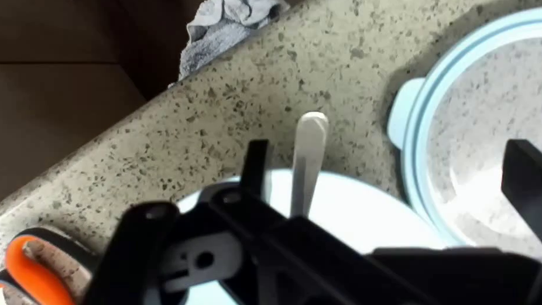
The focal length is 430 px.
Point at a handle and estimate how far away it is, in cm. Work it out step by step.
Pixel: (409, 90)
Edge pixels: (391, 142), (413, 79)
Apparent span = √((413 − 391)² + (142 − 79)²) = 67 px
Actual span ≈ 4.1 cm
Distance = focal length × actual span ÷ apparent span = 430 × 4.1 ÷ 67 = 26.3 cm
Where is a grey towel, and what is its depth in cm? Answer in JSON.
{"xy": [237, 11], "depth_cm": 34.6}
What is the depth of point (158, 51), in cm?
109.2
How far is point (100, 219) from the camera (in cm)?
27.5
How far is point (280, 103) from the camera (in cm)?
27.4
